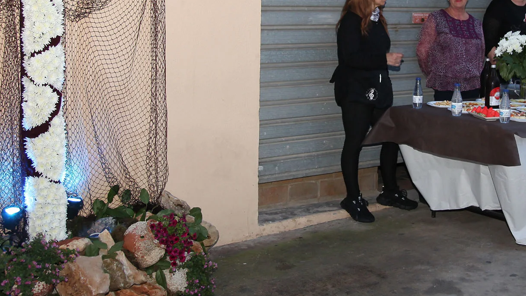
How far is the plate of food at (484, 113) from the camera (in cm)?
506.6
